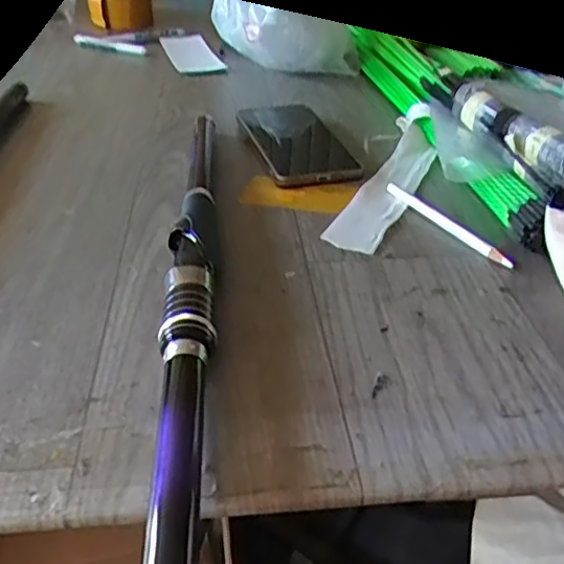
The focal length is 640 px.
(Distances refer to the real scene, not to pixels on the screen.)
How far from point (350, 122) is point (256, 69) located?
20.2cm

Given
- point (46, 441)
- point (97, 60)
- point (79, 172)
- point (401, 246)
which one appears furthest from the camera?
point (97, 60)

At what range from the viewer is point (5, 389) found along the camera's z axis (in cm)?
31.8

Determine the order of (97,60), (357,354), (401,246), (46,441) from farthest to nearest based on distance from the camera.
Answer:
(97,60), (401,246), (357,354), (46,441)

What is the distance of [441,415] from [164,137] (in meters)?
0.40

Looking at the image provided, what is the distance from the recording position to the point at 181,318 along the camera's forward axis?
0.32 metres

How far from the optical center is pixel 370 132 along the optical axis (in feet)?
2.07

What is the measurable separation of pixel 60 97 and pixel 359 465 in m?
0.58

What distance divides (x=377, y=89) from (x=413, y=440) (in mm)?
530

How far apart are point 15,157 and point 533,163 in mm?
429

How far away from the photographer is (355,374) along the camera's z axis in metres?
0.33

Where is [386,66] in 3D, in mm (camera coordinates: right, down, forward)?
(123, -254, 745)

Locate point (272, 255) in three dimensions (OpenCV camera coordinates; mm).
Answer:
(-6, -17, 425)

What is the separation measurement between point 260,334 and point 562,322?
0.569ft

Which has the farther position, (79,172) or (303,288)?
(79,172)

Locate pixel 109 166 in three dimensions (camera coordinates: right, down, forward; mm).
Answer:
(-148, -99, 544)

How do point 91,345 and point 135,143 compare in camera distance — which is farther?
point 135,143

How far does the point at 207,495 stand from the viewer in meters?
0.27

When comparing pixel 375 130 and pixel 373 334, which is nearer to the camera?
pixel 373 334

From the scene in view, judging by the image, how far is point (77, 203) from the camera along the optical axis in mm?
487

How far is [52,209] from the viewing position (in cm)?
47.9

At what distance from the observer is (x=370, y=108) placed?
69.1 centimetres

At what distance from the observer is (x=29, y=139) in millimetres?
600
